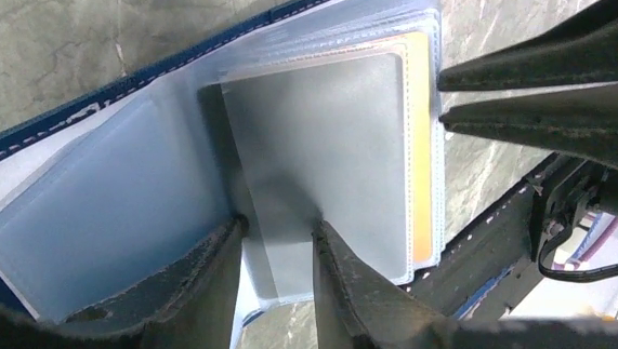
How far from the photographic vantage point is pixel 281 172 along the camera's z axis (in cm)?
13.8

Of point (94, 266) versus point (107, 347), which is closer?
point (107, 347)

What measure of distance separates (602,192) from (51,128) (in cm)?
38.6

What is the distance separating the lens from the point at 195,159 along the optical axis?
0.14 m

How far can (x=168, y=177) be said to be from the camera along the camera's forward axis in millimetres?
132

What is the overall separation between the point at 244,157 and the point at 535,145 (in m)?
0.08

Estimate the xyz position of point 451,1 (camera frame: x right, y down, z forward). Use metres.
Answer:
(0.057, -0.069, 0.188)

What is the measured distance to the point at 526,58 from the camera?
0.353 ft

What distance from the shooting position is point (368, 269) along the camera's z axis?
0.10 meters

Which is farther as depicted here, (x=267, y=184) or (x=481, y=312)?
(x=481, y=312)

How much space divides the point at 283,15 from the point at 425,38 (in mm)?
41

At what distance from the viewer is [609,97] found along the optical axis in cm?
10.0

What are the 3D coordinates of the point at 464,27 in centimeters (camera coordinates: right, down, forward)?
(6.6, -6.2, 20.0)

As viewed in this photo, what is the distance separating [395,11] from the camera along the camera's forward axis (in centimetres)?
13.2

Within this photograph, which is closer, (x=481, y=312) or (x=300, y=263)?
(x=300, y=263)

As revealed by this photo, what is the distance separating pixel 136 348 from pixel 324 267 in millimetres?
56

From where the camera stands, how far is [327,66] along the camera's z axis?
0.12 metres

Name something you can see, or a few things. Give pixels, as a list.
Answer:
- clear sleeves [106, 191]
